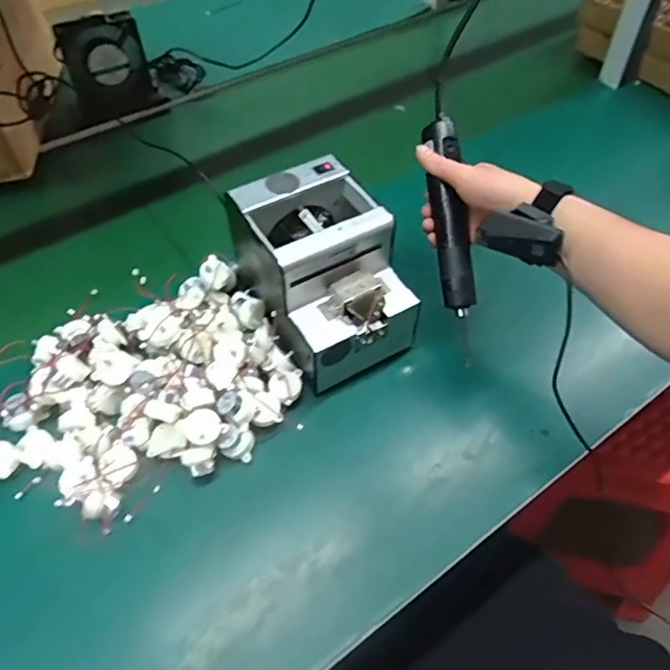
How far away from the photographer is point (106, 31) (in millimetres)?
857

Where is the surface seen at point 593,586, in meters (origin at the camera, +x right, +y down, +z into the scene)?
(0.486, 0.471, 1.041)

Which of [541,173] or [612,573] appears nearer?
[612,573]

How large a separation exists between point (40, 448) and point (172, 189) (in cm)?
42.2

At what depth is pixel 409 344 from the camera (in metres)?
0.606

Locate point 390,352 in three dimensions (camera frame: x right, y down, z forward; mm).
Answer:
(60, 19, 602)

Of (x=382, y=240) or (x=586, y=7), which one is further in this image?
(x=586, y=7)

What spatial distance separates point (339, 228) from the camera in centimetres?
52.8

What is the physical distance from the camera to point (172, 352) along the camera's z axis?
1.876 feet

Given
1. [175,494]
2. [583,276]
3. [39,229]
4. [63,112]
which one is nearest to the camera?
[583,276]

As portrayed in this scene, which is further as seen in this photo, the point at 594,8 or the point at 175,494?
the point at 594,8

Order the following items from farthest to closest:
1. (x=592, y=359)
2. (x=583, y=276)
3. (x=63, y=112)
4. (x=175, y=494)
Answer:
(x=63, y=112), (x=592, y=359), (x=175, y=494), (x=583, y=276)

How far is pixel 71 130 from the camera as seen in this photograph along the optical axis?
91.4 centimetres

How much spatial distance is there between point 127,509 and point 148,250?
362mm

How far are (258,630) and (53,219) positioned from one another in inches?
24.27

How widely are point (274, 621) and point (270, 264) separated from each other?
1.005 ft

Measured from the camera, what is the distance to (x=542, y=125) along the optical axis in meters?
1.078

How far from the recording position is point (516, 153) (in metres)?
1.180

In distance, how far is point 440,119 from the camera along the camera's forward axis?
58.0cm

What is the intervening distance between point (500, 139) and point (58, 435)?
0.995 meters

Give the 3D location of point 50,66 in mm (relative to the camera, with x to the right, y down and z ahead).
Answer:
(-466, -440, 908)

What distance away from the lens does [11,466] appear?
0.508 meters

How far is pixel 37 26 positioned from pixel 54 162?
271 millimetres
